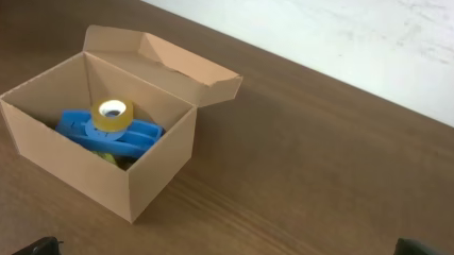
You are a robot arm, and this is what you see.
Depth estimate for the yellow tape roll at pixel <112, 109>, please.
478 mm.
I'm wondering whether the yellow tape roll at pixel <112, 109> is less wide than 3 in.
Yes.
